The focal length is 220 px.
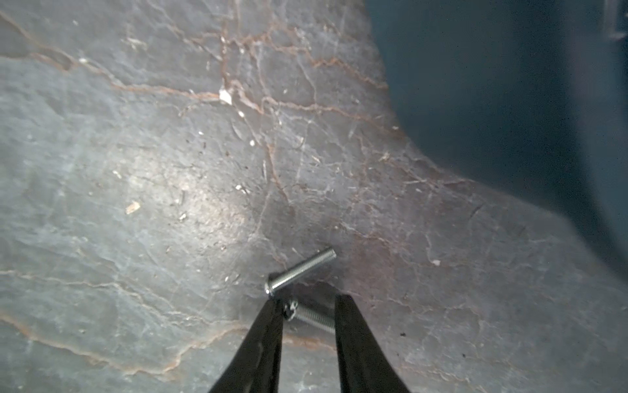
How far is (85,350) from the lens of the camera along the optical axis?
0.10m

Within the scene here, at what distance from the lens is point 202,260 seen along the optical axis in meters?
0.10

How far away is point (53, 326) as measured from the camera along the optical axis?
0.317 feet

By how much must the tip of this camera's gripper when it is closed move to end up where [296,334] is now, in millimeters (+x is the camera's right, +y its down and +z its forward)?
(-7, 14, 11)

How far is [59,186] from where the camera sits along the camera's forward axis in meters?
0.08

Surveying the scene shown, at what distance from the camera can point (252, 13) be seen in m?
0.08

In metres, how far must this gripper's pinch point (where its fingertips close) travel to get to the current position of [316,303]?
0.008

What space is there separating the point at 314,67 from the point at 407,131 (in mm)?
43

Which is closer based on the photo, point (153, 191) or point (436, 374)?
point (153, 191)

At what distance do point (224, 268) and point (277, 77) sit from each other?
7.6 centimetres

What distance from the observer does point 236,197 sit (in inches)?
3.54

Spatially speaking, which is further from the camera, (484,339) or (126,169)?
(484,339)

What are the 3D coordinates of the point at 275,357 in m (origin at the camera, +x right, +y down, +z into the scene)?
(-0.013, 0.060, 0.085)

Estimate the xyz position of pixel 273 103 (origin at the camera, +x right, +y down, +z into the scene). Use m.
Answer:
(-0.014, -0.031, 0.083)

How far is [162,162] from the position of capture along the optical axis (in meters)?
0.09

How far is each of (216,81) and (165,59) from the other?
1.8cm

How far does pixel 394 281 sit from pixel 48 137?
15.0 centimetres

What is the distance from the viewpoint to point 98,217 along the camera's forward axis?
0.288 feet

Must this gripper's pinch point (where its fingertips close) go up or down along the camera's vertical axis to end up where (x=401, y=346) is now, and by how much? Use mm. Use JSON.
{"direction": "down", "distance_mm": 24}

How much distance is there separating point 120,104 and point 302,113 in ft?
0.22

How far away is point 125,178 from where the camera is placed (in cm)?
8.5

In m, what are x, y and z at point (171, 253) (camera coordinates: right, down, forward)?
(-0.059, 0.025, 0.093)

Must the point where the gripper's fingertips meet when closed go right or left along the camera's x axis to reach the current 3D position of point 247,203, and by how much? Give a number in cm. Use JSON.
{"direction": "left", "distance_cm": 2.6}

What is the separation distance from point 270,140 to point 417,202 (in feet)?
0.22
